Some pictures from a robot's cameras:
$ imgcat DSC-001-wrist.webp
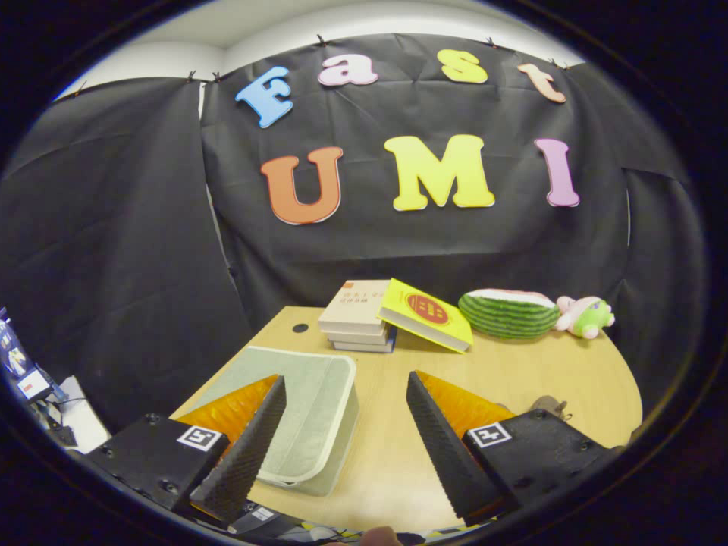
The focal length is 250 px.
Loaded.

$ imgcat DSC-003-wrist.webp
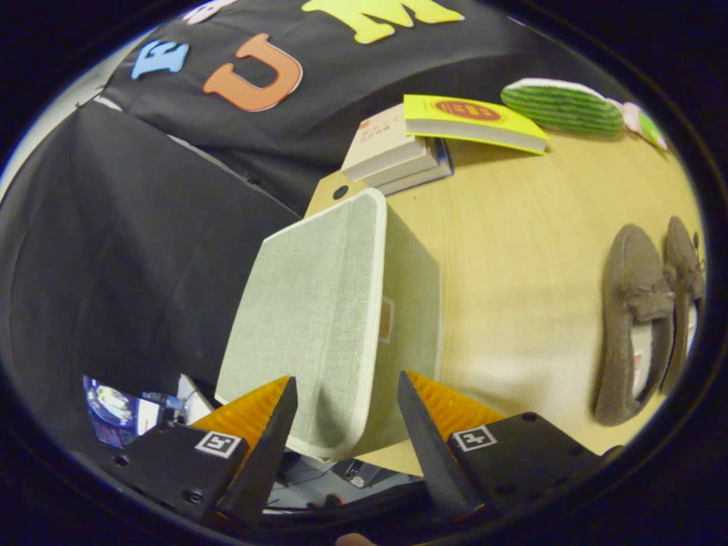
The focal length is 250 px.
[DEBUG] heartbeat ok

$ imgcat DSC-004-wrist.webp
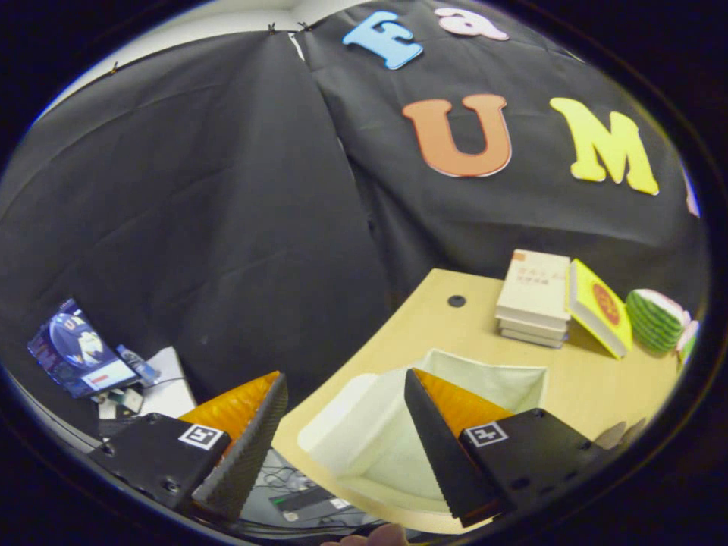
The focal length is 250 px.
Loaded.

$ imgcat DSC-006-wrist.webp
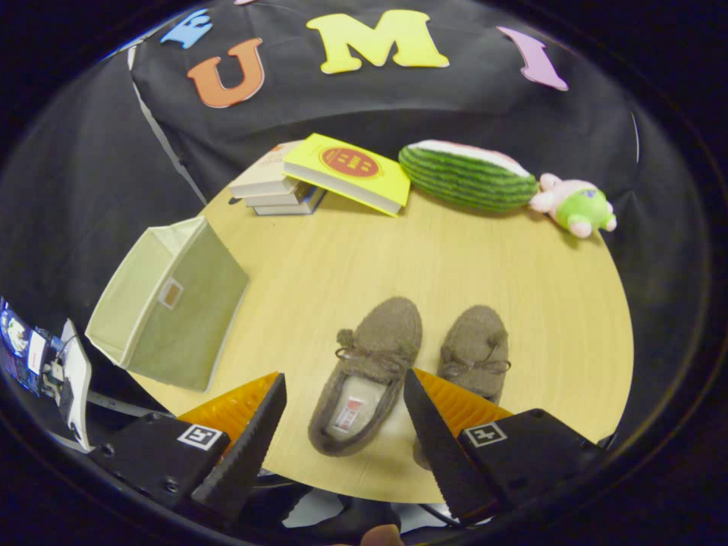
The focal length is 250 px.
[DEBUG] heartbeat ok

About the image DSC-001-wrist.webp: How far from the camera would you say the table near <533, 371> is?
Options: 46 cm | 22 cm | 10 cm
46 cm
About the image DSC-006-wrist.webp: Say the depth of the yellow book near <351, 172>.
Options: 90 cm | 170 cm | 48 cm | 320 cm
48 cm
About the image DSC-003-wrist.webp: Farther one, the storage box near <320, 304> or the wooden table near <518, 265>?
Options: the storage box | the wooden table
the wooden table
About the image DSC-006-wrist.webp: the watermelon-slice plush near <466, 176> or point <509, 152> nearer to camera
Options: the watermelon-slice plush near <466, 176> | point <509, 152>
the watermelon-slice plush near <466, 176>
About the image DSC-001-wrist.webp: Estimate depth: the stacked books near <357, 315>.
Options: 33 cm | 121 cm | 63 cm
63 cm
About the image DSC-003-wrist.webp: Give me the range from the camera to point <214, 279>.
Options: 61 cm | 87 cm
87 cm
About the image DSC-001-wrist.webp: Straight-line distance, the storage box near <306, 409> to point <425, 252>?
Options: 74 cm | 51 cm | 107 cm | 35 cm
74 cm
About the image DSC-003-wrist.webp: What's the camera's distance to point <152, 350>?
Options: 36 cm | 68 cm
68 cm
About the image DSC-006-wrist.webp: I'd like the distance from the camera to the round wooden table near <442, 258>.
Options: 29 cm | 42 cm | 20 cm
42 cm
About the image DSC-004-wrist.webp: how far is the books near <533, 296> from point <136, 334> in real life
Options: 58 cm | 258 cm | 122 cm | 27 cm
122 cm
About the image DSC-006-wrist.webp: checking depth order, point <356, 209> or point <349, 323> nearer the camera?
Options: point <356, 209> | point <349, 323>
point <349, 323>
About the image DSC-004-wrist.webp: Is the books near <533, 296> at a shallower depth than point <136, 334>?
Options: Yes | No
Yes
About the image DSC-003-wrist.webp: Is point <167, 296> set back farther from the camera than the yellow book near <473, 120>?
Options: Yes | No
Yes
